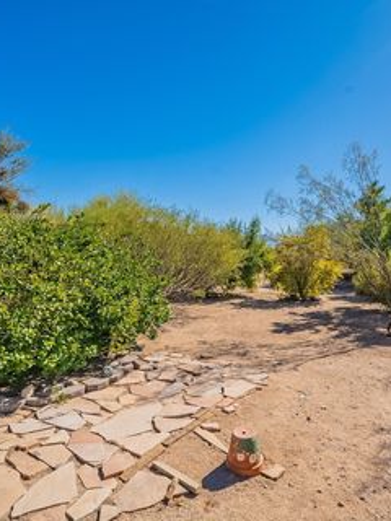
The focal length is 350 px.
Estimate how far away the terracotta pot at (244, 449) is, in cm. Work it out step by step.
Opposite edges: (244, 428), (244, 477)
Physical span ≈ 37.8 cm
Span in pixels = 477 - 428 = 49 px
Depth = focal length · physical span / span in pixels = 350 · 37.8 / 49 = 270.0 cm
